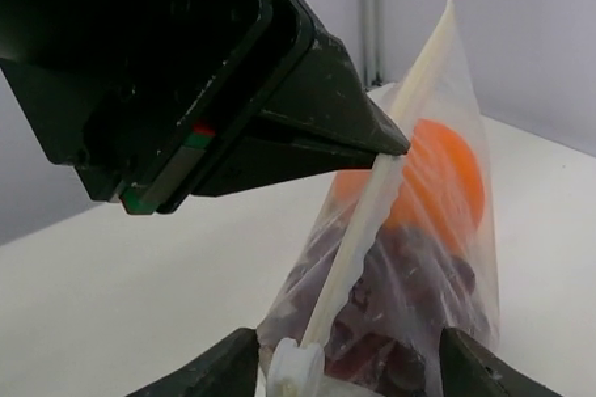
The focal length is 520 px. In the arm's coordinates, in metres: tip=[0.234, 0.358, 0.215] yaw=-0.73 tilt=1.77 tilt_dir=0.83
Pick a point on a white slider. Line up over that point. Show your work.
White slider: at (295, 374)
Where the gripper would land: below the picture
Offset right in the picture ≈ -0.012 m
Offset up in the picture ≈ -0.026 m (measured in the arm's xy plane; from this camera angle, the point appears above the landing spot)
Picture right, in the arm's axes = (cos(yaw), sin(yaw)) = (cos(-0.73), sin(-0.73)) = (0.745, -0.667)
Picture up, in the arm's axes = (-sin(yaw), cos(yaw)) = (0.667, 0.745)
Move = offset right × picture right + offset up × picture up = -0.012 × (0.745, -0.667) + (-0.026) × (0.667, 0.745) = (-0.026, -0.011) m
New position = tip + move = (0.234, 0.358) + (-0.026, -0.011) = (0.208, 0.347) m
Distance to move = √((-0.026)² + (-0.011)²) = 0.028 m
Lined up already (within 0.02 m)? 0.028 ≥ 0.02, so no
